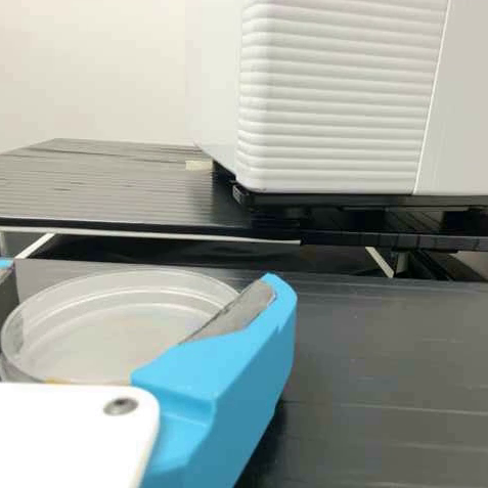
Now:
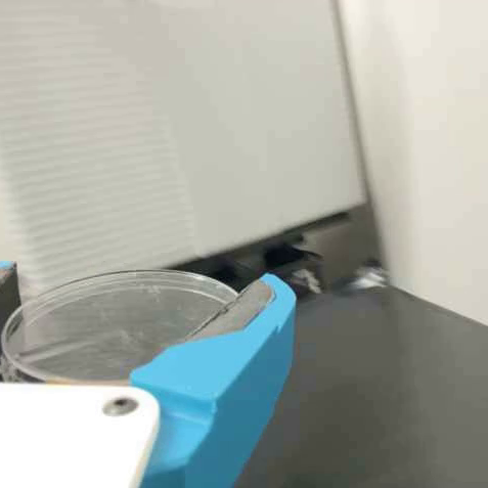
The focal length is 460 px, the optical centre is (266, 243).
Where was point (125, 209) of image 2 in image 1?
[363, 123]
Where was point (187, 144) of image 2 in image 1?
[455, 68]
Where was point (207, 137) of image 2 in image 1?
[479, 65]
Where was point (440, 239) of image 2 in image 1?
out of view
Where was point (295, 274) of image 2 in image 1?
out of view
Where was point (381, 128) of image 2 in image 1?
out of view
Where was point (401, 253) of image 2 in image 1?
out of view
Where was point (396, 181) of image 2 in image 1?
out of view
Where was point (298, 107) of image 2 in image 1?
out of view
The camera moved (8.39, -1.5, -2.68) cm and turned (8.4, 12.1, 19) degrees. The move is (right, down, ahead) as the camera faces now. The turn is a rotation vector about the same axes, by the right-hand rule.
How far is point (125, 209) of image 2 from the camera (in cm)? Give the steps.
Match in image 1: (363, 123)
Lens distortion: small
Corrected for the turn = (363, 123) rotated by (-8.4, -12.1, -19) degrees = (233, 185)
Parallax in x = 233 − 125 = 108 px
Pixels from centre = 233 − 266 = -33 px
Depth = (focal length × move right − pixels from centre × move ahead) ÷ parallax = (460 × 8.39 − (-33) × (-2.68)) ÷ 108 = (3859.4 − 88.44) ÷ 108 = 3770.96 ÷ 108 = 34.9 cm
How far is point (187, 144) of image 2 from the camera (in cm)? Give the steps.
Match in image 1: (455, 68)
Lens distortion: small
Corrected for the turn = (455, 68) rotated by (-8.4, -12.1, -19) degrees = (295, 116)
Parallax in x = 295 − 187 = 108 px
Pixels from centre = 295 − 266 = 29 px
Depth = (focal length × move right − pixels from centre × move ahead) ÷ parallax = (460 × 8.39 − 29 × (-2.68)) ÷ 108 = (3859.4 − (-77.72)) ÷ 108 = 3937.12 ÷ 108 = 36.5 cm
